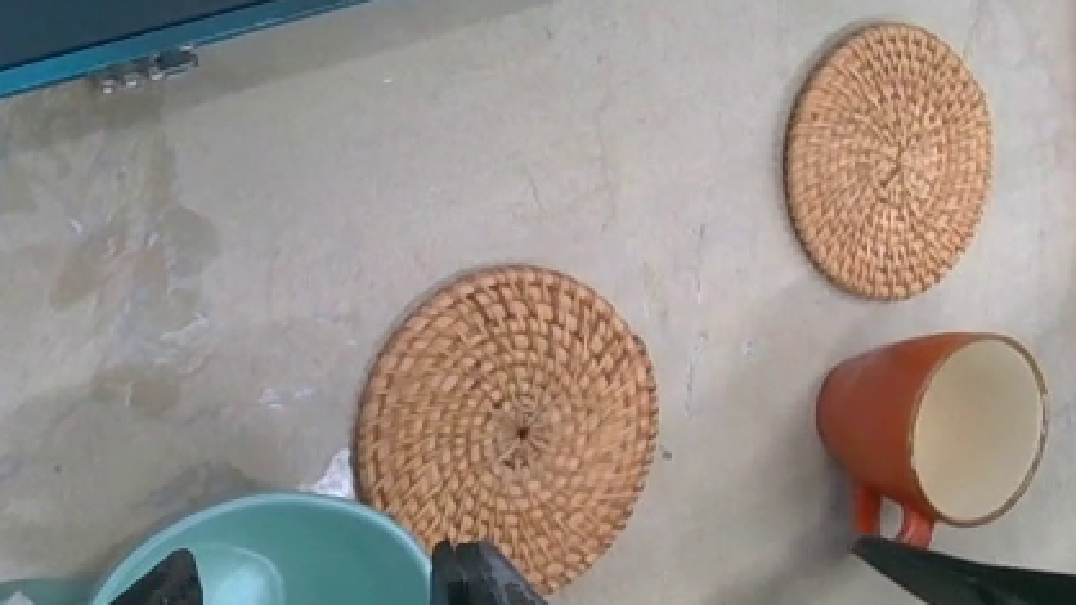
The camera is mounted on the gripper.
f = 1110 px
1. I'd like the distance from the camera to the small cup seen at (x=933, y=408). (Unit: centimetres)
Around 35.9 centimetres.
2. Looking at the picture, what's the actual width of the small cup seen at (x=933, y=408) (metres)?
Maybe 0.070 metres.
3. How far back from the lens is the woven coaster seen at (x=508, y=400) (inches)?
That's 13.6 inches.
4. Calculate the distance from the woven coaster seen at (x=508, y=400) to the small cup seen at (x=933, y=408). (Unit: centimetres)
It's about 14.1 centimetres.
